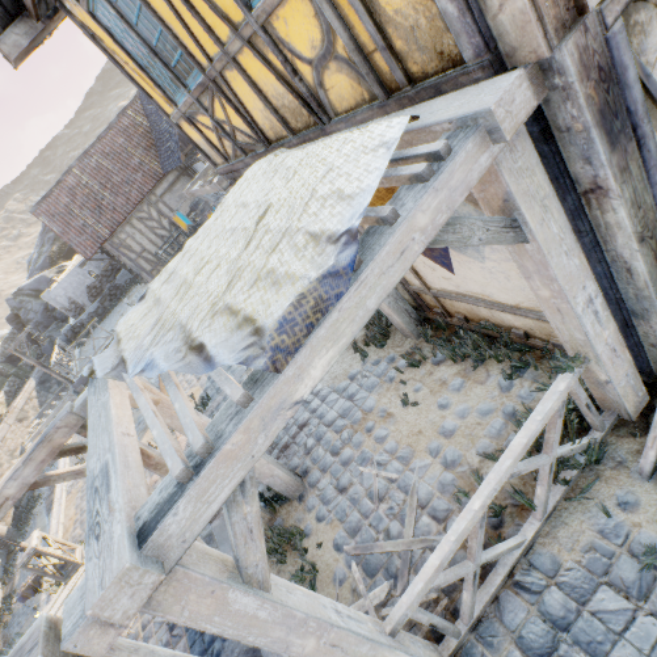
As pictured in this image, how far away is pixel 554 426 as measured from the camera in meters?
3.30

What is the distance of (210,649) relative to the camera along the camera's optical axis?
4873mm

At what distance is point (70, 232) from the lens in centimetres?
1926

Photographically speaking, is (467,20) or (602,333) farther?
(602,333)

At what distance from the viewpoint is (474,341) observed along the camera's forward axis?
208 inches

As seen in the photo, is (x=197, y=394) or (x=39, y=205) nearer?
(x=197, y=394)

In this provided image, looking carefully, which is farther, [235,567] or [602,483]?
[602,483]

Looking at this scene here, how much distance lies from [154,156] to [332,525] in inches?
794

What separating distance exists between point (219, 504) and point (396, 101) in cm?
269

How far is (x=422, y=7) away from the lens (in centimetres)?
226

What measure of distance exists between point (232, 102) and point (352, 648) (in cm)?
497

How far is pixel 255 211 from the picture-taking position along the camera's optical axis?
3.36 metres

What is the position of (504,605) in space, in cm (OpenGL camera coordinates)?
(141, -224, -336)

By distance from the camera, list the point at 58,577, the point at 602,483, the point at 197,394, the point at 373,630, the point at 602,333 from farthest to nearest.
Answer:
the point at 197,394 → the point at 58,577 → the point at 602,483 → the point at 602,333 → the point at 373,630

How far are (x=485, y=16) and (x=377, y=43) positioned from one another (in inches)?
27.3

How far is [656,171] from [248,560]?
126 inches

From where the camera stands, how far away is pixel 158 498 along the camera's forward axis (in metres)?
1.89

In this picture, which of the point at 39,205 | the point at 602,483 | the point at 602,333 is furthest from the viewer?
the point at 39,205

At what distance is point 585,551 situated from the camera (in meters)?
3.26

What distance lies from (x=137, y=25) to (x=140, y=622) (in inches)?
306

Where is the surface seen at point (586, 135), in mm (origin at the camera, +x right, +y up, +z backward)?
(1363, 1017, -2336)

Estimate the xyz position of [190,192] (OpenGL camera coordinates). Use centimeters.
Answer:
(-315, 307, -951)

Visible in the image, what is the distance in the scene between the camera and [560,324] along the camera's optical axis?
3.10m
